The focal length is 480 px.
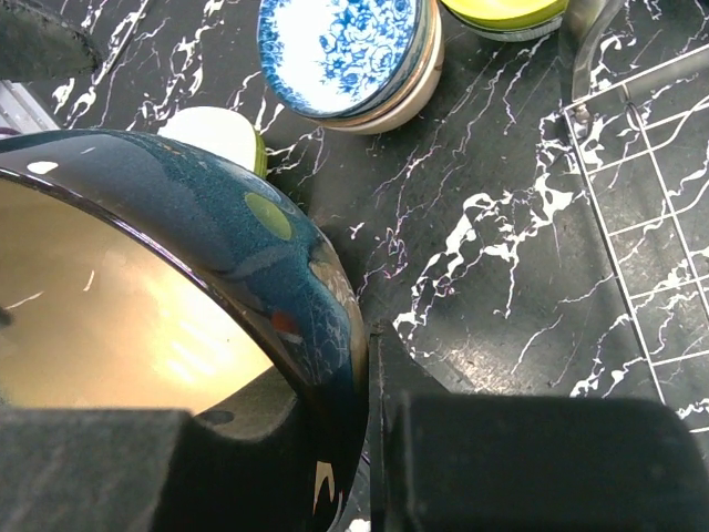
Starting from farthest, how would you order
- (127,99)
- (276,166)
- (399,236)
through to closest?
(127,99) > (276,166) > (399,236)

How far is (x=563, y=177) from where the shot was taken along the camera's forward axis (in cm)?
32.2

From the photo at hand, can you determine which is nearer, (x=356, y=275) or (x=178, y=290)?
(x=178, y=290)

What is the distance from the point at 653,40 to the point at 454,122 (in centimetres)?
13.7

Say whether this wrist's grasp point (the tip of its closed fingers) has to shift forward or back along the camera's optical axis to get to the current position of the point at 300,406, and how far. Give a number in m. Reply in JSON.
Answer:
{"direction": "back", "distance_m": 0.065}

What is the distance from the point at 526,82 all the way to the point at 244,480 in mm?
349

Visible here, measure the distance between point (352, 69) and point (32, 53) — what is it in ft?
0.71

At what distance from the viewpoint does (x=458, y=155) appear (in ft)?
1.16

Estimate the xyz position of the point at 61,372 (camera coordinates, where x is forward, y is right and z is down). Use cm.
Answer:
(14.7, -8.8, 3.2)

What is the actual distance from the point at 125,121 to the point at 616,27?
45.2cm

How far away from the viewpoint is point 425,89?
31.3 centimetres

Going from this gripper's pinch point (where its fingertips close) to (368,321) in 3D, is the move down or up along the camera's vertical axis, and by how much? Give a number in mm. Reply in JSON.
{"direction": "down", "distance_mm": 25}

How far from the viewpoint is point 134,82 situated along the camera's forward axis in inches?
19.71

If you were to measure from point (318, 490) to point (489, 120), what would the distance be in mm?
310

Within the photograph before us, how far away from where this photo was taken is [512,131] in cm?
33.8

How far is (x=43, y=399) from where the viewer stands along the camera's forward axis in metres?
0.15

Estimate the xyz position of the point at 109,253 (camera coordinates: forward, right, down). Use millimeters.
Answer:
(140, -70, -4)

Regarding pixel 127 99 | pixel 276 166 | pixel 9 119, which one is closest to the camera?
pixel 276 166

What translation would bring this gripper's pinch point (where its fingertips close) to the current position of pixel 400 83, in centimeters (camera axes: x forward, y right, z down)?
(14.0, 2.9, -12.9)

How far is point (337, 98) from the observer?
32.7 centimetres

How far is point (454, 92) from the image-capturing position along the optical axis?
0.36 m

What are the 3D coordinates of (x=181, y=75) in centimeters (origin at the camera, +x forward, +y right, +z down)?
(47.3, -16.8, -18.4)

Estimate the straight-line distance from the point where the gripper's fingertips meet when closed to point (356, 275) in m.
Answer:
0.24

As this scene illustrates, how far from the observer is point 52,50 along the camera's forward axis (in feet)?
0.51

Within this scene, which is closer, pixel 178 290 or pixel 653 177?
pixel 178 290

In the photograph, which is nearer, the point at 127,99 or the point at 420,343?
the point at 420,343

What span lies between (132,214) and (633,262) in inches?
12.23
